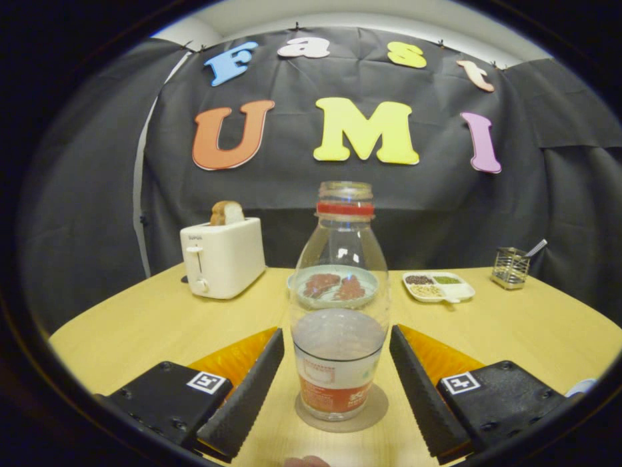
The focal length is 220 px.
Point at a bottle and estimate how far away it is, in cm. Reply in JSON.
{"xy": [341, 279], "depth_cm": 11.0}
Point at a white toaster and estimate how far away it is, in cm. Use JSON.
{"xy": [222, 247], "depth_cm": 37.0}
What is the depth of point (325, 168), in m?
0.617
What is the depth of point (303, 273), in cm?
11.9
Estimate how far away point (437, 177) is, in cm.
63.6
